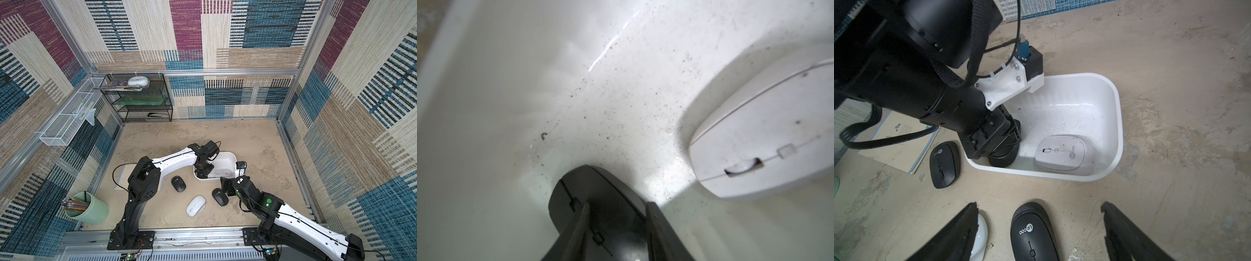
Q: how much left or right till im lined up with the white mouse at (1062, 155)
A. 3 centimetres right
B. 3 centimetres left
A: A.
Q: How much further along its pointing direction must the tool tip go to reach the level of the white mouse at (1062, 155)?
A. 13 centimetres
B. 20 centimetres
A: A.
